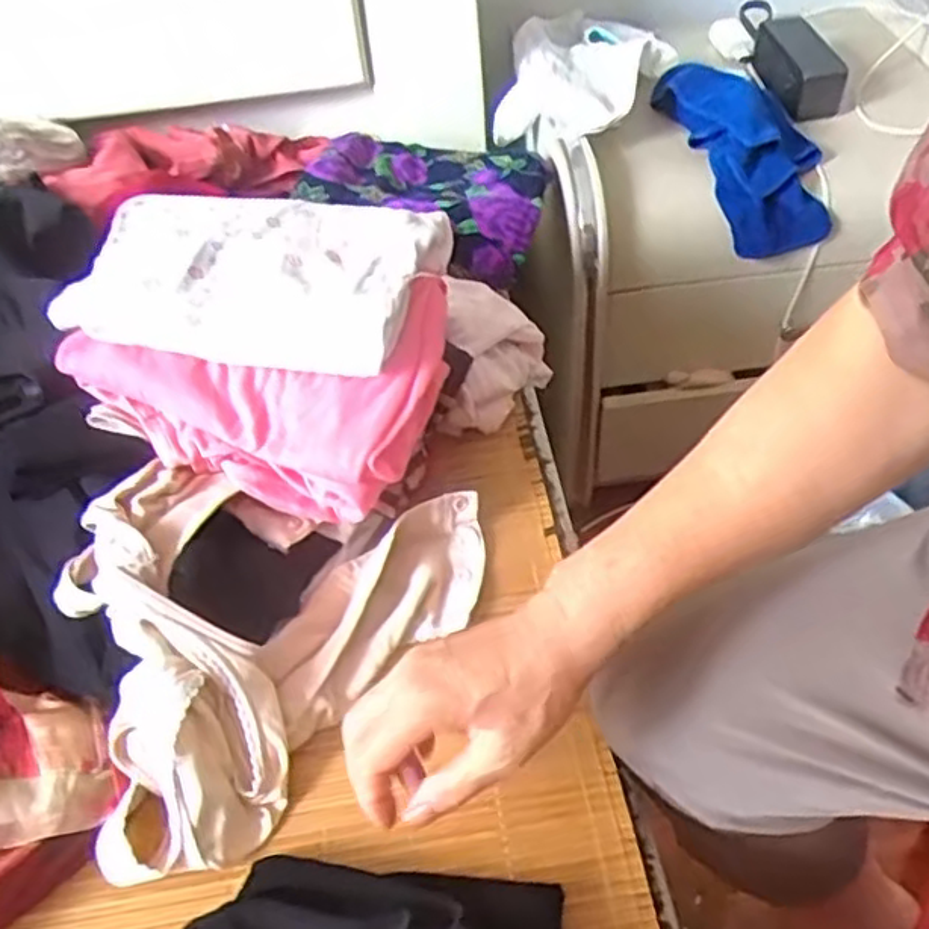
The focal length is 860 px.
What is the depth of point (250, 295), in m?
0.57
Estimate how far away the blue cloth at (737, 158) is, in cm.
86.4
